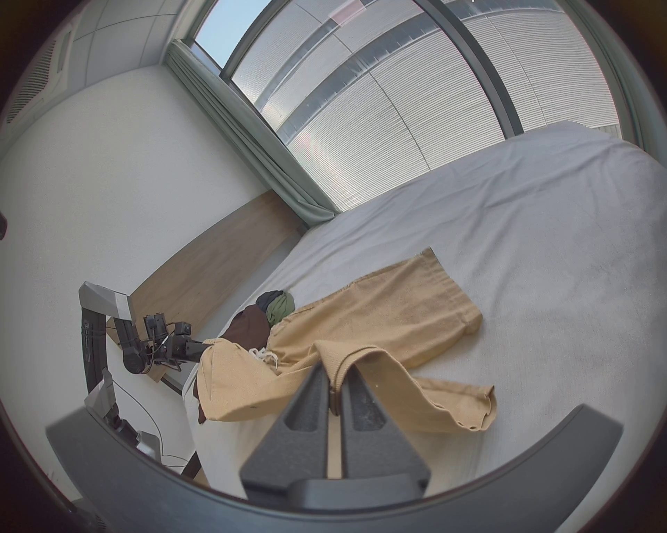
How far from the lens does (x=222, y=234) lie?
1.032 metres

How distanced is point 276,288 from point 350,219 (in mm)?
566

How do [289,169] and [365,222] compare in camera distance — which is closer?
[365,222]

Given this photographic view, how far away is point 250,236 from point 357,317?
1.075 meters

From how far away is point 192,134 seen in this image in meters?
0.976

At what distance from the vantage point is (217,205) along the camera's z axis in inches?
42.05

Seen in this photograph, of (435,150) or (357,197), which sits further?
(357,197)

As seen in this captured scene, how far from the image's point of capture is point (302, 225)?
1513 millimetres

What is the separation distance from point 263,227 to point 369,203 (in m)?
0.768

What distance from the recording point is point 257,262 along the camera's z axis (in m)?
1.159

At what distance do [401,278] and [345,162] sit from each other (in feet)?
3.595

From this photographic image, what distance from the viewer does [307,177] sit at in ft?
4.047

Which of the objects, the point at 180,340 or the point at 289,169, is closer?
the point at 180,340

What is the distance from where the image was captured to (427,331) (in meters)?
0.214

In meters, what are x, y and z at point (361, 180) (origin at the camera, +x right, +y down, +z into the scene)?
(0.204, -0.614, 1.194)

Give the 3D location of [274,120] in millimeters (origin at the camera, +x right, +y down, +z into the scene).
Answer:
(-458, -1142, 1129)

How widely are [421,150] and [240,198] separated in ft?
4.204

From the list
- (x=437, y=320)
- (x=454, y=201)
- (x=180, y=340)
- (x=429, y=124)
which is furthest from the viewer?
(x=429, y=124)

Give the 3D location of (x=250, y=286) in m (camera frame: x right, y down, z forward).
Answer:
(-0.523, 0.126, 1.087)

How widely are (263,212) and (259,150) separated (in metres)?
0.477

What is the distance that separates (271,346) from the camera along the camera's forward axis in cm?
42.3

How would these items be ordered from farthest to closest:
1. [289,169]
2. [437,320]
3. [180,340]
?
[289,169] → [180,340] → [437,320]

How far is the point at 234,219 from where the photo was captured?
1116 millimetres
